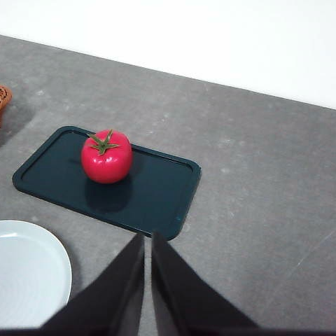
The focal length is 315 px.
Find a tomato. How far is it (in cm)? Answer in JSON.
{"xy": [106, 156], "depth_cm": 45.2}
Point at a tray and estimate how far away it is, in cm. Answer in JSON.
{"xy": [158, 192], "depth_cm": 48.5}
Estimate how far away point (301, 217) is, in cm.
47.0
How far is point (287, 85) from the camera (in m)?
0.691
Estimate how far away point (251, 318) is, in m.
0.363
